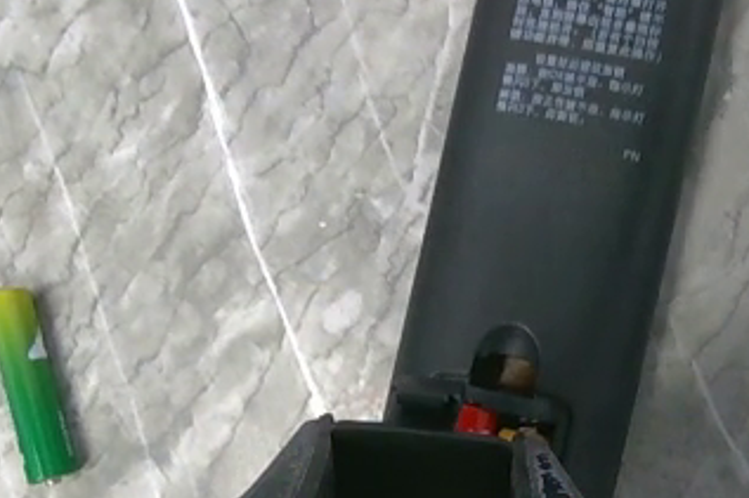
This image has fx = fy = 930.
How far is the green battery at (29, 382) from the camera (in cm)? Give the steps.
Real size ≈ 4.3 cm
Edges: (6, 289), (55, 481)
Size in the image = sqrt((55 - 6)^2 + (481 - 289)^2) = 198 px
Depth = focal length * real size / size in the image = 930 * 4.3 / 198 = 20.2 cm
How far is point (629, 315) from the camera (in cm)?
17.1
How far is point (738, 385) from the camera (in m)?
0.180
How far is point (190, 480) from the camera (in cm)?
20.0
